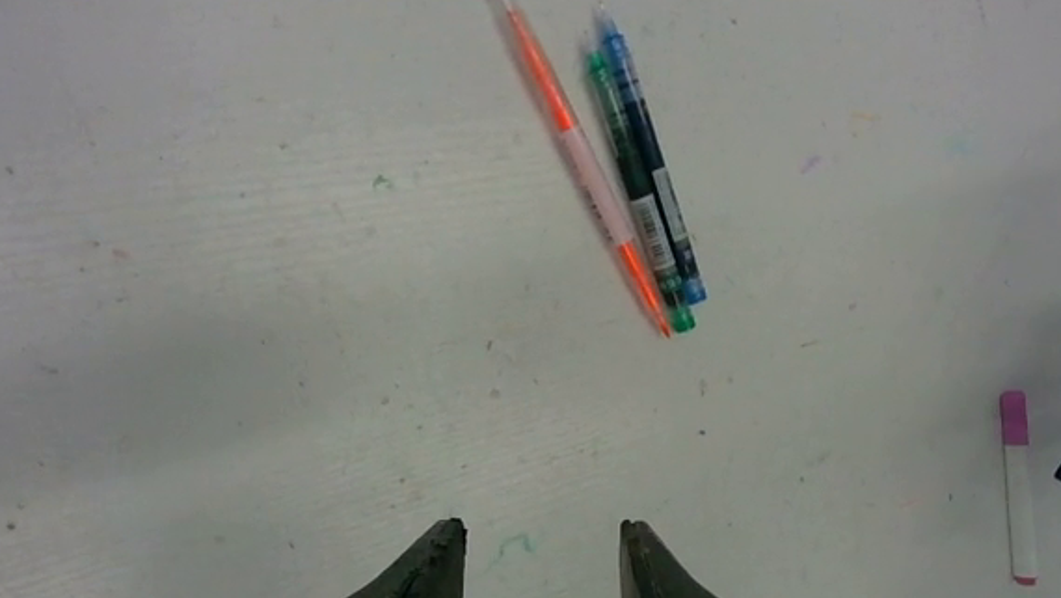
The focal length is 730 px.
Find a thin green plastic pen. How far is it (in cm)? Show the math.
Pixel: (637, 181)
Endpoints: (594, 49), (683, 329)
Size in the image = sqrt((683 - 594)^2 + (329 - 49)^2) = 294 px
Physical size: about 11.5 cm
Depth = focal length * physical size / size in the image = 730 * 11.5 / 294 = 28.6 cm
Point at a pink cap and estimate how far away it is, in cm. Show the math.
Pixel: (1013, 403)
Endpoints: (1011, 390), (1016, 445)
Size in the image = sqrt((1016 - 1011)^2 + (445 - 390)^2) = 55 px
Physical size: about 3.3 cm
Depth = focal length * physical size / size in the image = 730 * 3.3 / 55 = 43.8 cm
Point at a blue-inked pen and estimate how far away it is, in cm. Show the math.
Pixel: (611, 40)
Endpoints: (602, 5), (699, 303)
Size in the image = sqrt((699 - 602)^2 + (303 - 5)^2) = 313 px
Physical size: about 12.2 cm
Depth = focal length * physical size / size in the image = 730 * 12.2 / 313 = 28.5 cm
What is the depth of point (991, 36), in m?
0.374
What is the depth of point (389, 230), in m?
0.257
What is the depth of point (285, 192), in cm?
24.0
